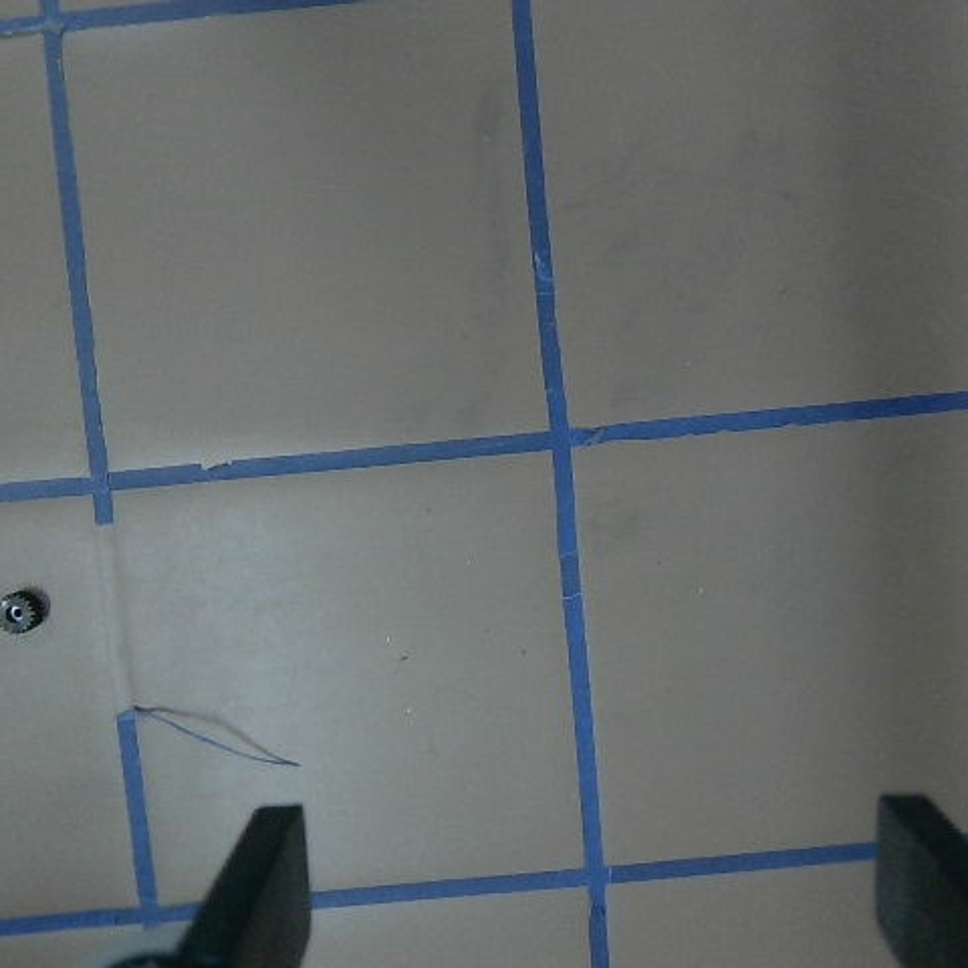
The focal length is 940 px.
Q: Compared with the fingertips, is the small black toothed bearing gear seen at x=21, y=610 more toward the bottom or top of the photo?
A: The small black toothed bearing gear seen at x=21, y=610 is closer to the top edge than the fingertips.
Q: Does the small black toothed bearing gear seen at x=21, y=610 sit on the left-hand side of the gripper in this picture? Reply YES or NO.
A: YES
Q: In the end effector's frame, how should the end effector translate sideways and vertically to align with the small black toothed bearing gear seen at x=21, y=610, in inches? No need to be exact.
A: The in-plane displacement from the gripper axis to the small black toothed bearing gear seen at x=21, y=610 amounts to 11 in to the left and 2 in down.
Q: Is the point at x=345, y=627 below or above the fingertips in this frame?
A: In the frame, the point at x=345, y=627 is above the fingertips.
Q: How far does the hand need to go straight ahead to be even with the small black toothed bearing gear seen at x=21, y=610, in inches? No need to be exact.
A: The gripper's remaining advance to be level with the small black toothed bearing gear seen at x=21, y=610 is 13 in.
